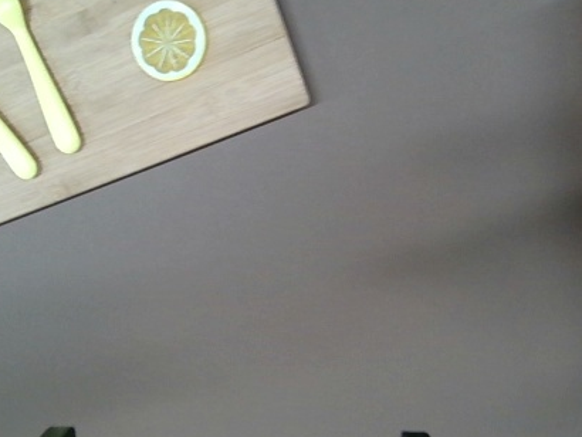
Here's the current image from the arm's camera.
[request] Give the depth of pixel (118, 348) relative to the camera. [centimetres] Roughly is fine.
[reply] 51
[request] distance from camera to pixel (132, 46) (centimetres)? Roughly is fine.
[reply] 43
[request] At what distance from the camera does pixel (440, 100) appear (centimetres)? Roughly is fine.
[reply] 43
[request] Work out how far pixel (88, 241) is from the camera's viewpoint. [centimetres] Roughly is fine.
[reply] 49
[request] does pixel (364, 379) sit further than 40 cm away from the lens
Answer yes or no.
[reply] Yes
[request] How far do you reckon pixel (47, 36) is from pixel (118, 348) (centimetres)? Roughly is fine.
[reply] 28
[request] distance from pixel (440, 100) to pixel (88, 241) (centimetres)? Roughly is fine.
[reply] 32
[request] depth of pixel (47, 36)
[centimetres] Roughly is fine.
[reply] 44
